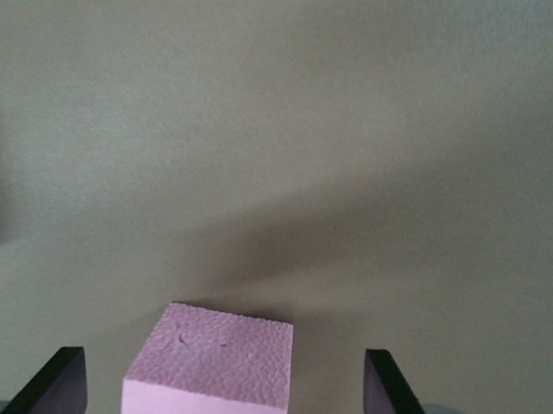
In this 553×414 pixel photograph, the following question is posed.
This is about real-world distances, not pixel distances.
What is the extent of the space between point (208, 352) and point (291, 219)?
0.065 m

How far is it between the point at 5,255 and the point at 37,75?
0.088 metres

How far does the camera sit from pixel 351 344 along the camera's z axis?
0.725 ft

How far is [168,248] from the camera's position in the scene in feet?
0.702

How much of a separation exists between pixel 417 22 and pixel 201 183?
110 millimetres

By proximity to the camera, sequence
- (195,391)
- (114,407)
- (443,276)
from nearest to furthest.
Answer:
1. (195,391)
2. (443,276)
3. (114,407)

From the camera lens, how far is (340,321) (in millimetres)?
218

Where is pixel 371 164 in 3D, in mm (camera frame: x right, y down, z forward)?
(40, -18, 199)

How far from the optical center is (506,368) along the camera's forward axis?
220 mm

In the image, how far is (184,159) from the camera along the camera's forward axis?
0.666ft

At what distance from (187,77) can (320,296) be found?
11.3 centimetres

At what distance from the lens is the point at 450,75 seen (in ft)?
0.618

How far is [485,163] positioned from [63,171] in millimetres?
182

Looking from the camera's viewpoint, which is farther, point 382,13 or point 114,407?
point 114,407

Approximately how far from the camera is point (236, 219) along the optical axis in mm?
209

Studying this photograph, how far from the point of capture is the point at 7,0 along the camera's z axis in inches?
7.47

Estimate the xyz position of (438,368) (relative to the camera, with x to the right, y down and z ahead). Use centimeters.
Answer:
(7.4, 7.5, 22.2)

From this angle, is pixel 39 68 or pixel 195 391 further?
pixel 39 68

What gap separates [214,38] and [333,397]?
173 millimetres

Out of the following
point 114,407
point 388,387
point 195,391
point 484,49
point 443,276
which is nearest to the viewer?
point 388,387

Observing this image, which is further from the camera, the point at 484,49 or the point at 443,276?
the point at 443,276

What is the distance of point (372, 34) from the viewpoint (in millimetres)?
186

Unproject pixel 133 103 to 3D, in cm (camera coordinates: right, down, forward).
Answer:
(-6.1, -4.4, 19.8)
